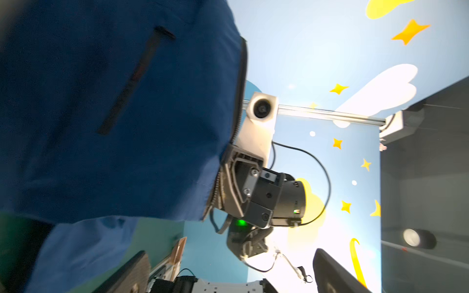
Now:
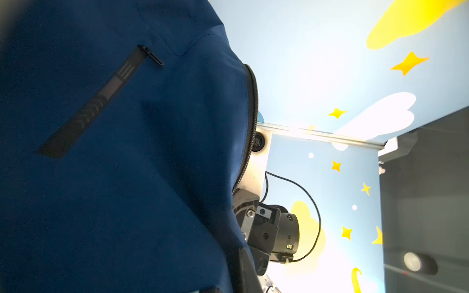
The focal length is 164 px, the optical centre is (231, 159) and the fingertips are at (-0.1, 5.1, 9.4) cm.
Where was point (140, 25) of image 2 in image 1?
[153, 8]
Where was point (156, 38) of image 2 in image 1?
[168, 14]
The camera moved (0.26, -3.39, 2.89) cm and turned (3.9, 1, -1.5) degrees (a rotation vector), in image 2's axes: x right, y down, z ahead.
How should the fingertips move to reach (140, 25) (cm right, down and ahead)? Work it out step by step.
In image 1: (153, 8)
Lens distortion: small
Corrected for the turn = (153, 8) rotated by (-3.9, -1, 1.5) degrees = (158, 24)
Parallax in x = 158 - 140 = 18 px
Pixels from centre = 158 - 231 = -73 px
Depth = (focal length · move right - pixels from centre · move ahead) / parallax = (164 · 0.26 - (-73) · 2.89) / 18 = (42.64 - (-210.97)) / 18 = 253.61 / 18 = 14.1 cm
Right of the camera ≈ -7.8 cm
Down from the camera ≈ -10.8 cm
From the fingertips = (right, down, depth) - fingertips = (-7.8, -10.8, 14.1) - (-0.1, 5.1, 9.4) = (-7.7, -15.9, 4.7) cm
Would the fingertips close on that exact spot? no
